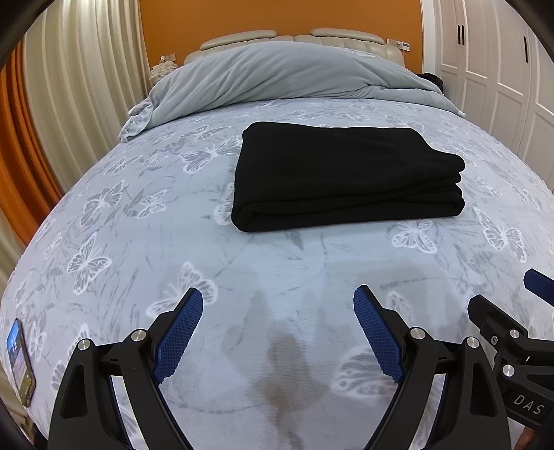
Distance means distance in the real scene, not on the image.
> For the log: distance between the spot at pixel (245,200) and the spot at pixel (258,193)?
About 1.5 cm.
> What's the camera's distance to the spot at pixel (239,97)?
About 77.3 cm.
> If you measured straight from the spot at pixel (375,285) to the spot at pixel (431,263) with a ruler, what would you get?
About 7.3 cm.
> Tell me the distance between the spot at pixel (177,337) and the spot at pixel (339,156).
About 25.1 cm.
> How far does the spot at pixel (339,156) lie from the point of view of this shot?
About 25.3 cm.
